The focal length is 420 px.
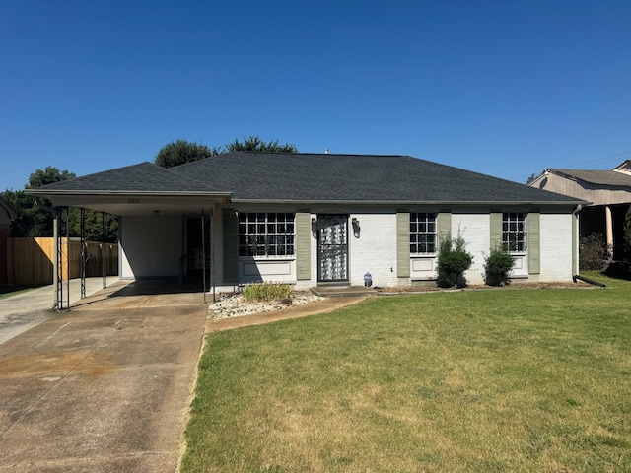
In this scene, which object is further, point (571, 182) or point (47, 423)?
point (571, 182)

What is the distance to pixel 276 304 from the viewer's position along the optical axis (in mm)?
10406

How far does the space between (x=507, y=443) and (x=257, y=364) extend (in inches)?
129

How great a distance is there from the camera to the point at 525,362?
5504mm

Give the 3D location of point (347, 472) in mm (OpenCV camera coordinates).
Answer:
(238, 1755, 3156)

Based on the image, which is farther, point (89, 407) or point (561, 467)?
point (89, 407)

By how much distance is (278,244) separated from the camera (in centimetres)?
1306

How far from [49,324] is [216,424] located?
262 inches

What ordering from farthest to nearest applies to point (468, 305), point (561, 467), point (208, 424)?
point (468, 305) → point (208, 424) → point (561, 467)

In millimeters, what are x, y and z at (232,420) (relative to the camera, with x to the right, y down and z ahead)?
(-797, 1759, 4062)

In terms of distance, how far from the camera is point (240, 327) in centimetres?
807

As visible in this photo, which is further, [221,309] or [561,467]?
[221,309]

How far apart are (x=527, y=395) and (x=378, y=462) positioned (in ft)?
6.87

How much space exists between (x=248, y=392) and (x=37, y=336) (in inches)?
210

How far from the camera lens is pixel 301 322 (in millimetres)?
8328

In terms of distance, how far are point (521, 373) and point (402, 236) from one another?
8.72 m

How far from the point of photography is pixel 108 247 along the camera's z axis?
2145 cm

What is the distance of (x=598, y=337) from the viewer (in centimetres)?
665

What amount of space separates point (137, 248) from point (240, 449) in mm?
14114

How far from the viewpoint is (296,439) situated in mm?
3689

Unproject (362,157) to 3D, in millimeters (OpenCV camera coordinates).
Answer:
(1984, -3362, 17984)

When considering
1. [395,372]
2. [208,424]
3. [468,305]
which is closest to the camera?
[208,424]

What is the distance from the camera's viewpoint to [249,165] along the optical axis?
51.8ft
